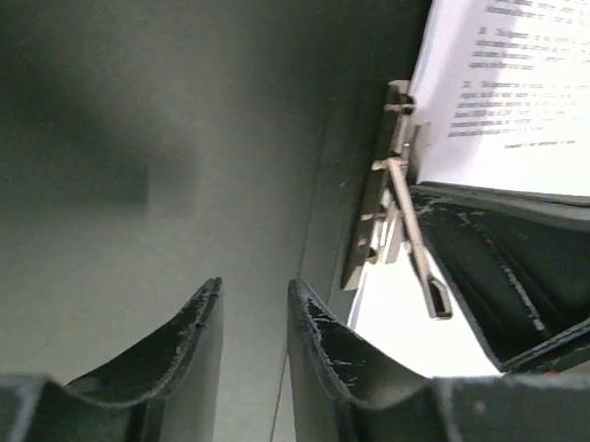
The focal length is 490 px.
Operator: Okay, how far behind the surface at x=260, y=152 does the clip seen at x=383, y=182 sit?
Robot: 3.9 cm.
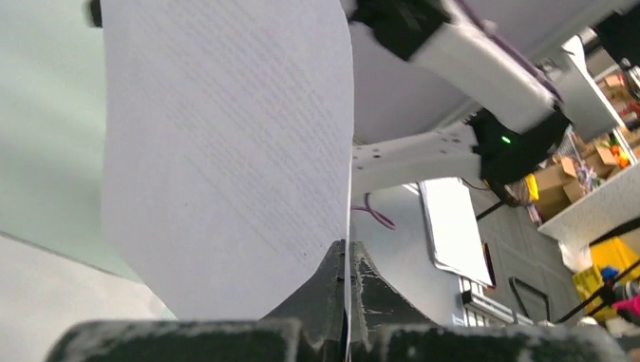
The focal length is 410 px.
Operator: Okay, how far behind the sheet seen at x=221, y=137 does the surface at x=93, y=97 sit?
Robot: 42.1 cm.
